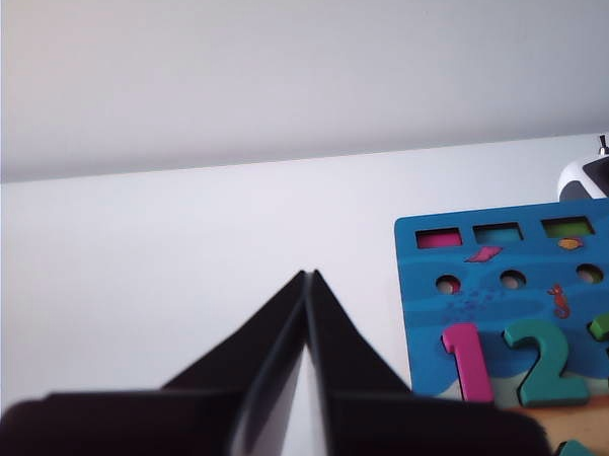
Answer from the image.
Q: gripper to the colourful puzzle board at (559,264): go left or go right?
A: Right
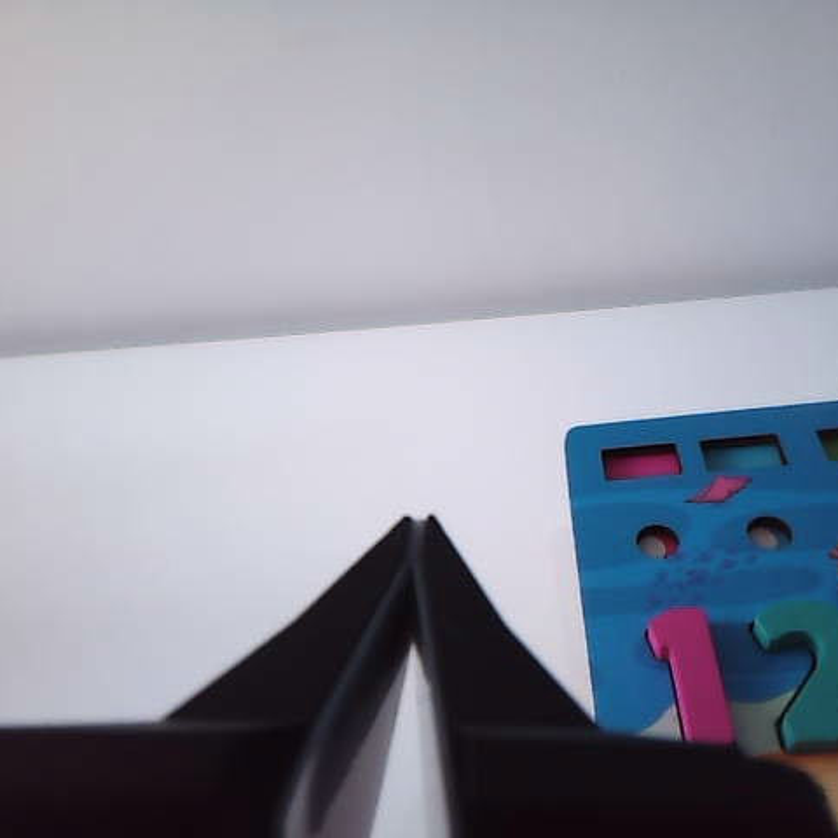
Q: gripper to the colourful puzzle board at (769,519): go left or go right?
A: Right
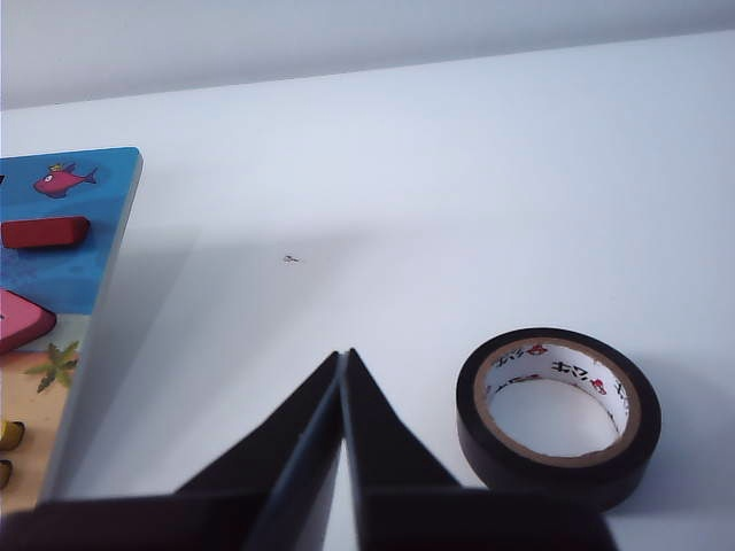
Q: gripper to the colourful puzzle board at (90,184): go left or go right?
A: Left
